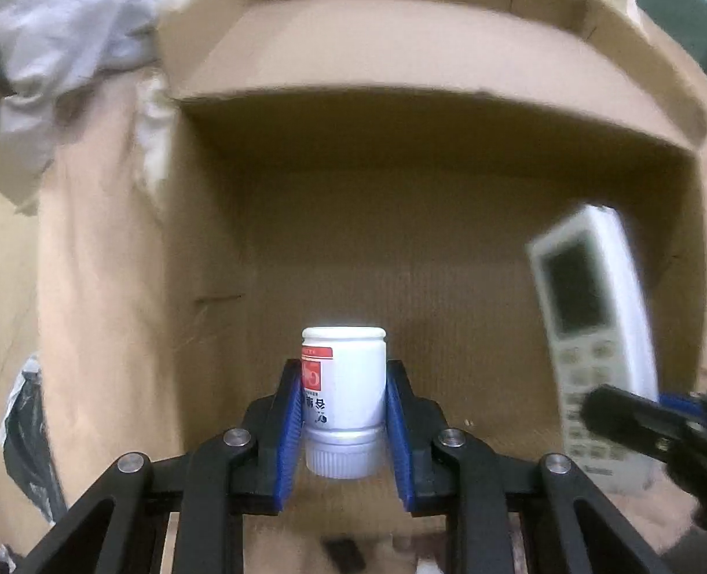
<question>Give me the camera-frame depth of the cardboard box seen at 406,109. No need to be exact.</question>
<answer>135 mm.</answer>
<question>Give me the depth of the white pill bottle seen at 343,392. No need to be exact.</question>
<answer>105 mm.</answer>
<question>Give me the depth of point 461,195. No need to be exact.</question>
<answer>226 mm.</answer>
